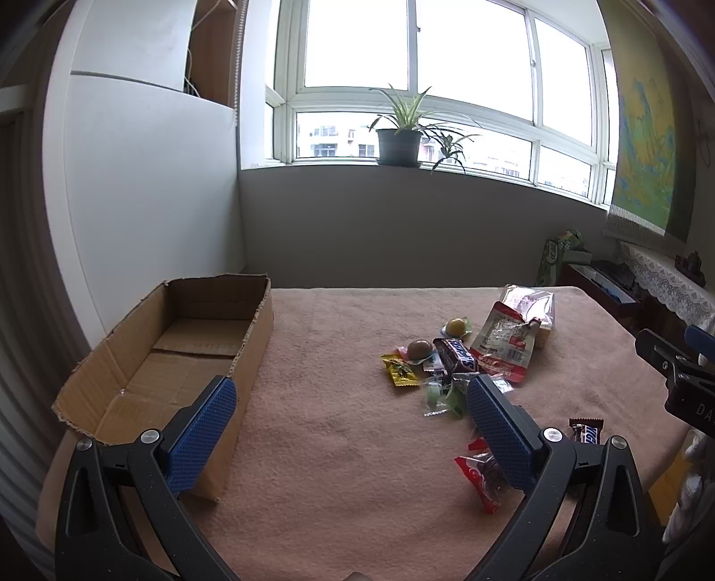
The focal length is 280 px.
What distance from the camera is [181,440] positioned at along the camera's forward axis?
6.2cm

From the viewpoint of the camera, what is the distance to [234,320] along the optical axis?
0.349 metres

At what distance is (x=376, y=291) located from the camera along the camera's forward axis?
0.437m

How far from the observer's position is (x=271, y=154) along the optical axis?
1.297 meters

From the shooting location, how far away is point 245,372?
0.217m

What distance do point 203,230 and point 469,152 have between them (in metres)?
1.547

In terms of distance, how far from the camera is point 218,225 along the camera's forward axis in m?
0.648

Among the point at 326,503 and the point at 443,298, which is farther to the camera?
the point at 443,298

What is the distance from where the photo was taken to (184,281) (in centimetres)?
32.8

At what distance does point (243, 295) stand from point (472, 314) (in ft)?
1.060

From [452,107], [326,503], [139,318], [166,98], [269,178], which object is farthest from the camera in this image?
[452,107]

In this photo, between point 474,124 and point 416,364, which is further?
point 474,124

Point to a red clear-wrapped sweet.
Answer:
(481,478)

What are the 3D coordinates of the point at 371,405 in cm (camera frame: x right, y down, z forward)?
(1.8, 10.0, 23.9)

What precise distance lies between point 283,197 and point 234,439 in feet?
2.418

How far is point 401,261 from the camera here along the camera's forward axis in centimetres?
89.2

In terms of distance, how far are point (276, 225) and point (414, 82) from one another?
121.6 centimetres

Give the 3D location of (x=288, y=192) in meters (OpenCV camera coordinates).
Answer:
(-0.194, -0.316, 0.776)
